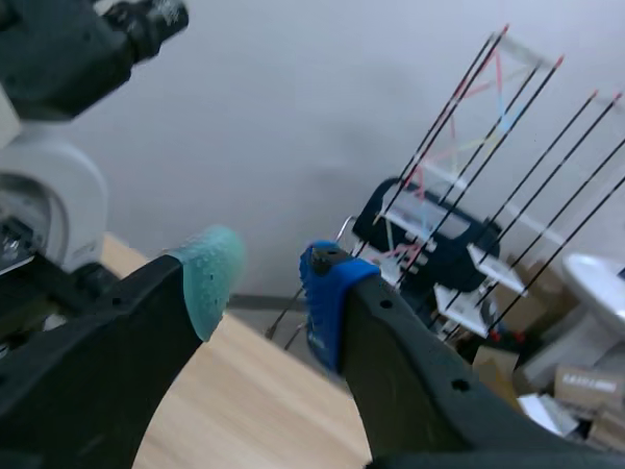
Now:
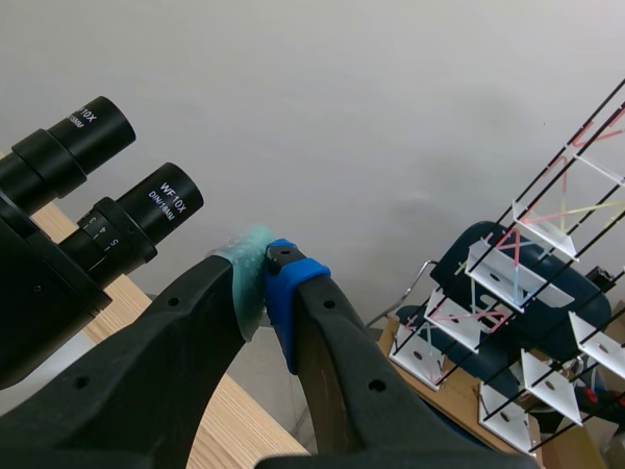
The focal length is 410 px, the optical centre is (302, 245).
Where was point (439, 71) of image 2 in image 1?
[341, 43]
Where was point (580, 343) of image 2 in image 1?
[477, 264]
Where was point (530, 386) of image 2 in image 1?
[444, 309]
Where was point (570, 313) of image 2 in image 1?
[467, 244]
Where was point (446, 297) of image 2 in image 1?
[365, 244]
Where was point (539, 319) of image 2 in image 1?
[443, 253]
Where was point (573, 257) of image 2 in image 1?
[464, 190]
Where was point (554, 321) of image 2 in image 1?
[456, 254]
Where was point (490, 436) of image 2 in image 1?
hidden
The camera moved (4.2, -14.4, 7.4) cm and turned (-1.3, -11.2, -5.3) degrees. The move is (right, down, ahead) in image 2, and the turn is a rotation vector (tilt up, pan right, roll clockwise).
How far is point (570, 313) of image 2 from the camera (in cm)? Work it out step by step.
In image 1: (467, 244)
Lens distortion: small
With the camera's turn undone = (467, 244) rotated by (1.3, 11.2, 5.3) degrees = (569, 255)
Parallax in y = 255 − 313 = -58 px
Pixels from centre = 255 − 245 = 10 px
Depth = (focal length × move down − pixels from centre × move ahead) / parallax = (410 × (-14.4) − 10 × 7.4) / (-58) = (-5904 − 74) / (-58) = -5978 / (-58) = 103.1 cm
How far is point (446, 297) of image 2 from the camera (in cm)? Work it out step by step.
In image 1: (365, 244)
Lens distortion: small
With the camera's turn undone = (365, 244) rotated by (1.3, 11.2, 5.3) degrees = (451, 244)
Parallax in y = 244 − 297 = -53 px
Pixels from centre = 244 − 245 = -1 px
Depth = (focal length × move down − pixels from centre × move ahead) / parallax = (410 × (-14.4) − (-1) × 7.4) / (-53) = (-5904 − (-7.4)) / (-53) = -5896.6 / (-53) = 111.3 cm
